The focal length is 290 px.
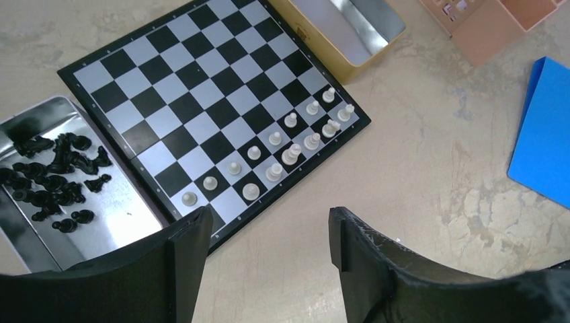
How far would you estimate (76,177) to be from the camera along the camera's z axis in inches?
13.05

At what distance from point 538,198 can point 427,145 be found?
0.20m

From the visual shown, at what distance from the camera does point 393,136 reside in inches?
16.37

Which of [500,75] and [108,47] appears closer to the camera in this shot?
[108,47]

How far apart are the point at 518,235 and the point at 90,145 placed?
1.926ft

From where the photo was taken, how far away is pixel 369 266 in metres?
0.09

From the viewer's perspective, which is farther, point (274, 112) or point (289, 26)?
point (289, 26)

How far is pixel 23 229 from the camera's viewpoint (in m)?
0.30

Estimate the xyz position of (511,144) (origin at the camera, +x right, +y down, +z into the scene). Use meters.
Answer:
(0.349, -0.031, 0.449)

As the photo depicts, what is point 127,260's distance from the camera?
0.254 ft

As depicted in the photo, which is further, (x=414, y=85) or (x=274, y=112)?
(x=414, y=85)

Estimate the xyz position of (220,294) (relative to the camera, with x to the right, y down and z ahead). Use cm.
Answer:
(-7.9, 14.9, 33.0)

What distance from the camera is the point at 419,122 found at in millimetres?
429

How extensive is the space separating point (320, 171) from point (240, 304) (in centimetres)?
18.8

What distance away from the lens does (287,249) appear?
0.35 meters

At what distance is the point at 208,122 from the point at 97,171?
13.9cm

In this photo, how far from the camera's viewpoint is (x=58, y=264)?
30.7 cm
